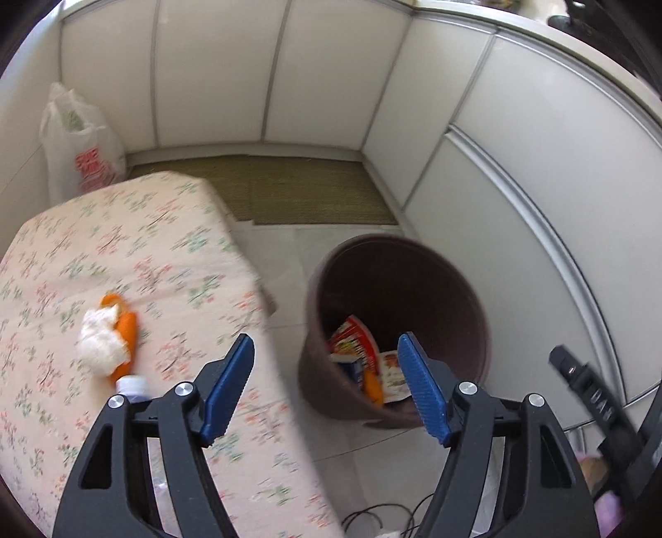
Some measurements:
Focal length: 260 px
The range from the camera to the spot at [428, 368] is 8 centimeters.
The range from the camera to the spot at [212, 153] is 83 centimeters.
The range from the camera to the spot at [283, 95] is 70 centimeters.
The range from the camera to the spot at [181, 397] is 6 centimeters.
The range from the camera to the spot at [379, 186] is 96 centimeters.
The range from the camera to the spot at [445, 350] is 37 centimeters.
